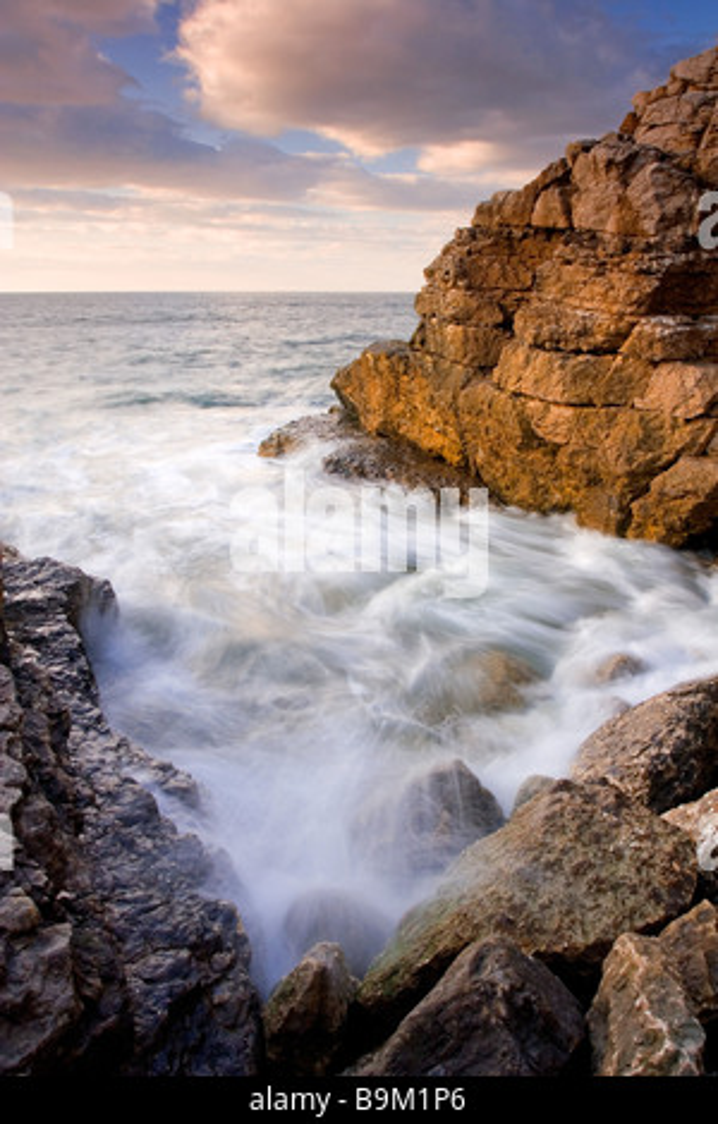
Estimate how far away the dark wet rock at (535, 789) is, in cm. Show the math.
Endpoints: (513, 803), (555, 779)
Actual span ≈ 30.2 cm
Span in the image = sqrt((555 - 513)^2 + (803 - 779)^2) = 48 px
Focal length ≈ 680 px
Depth = focal length * actual span / span in the image = 680 * 30.2 / 48 = 427.8 cm
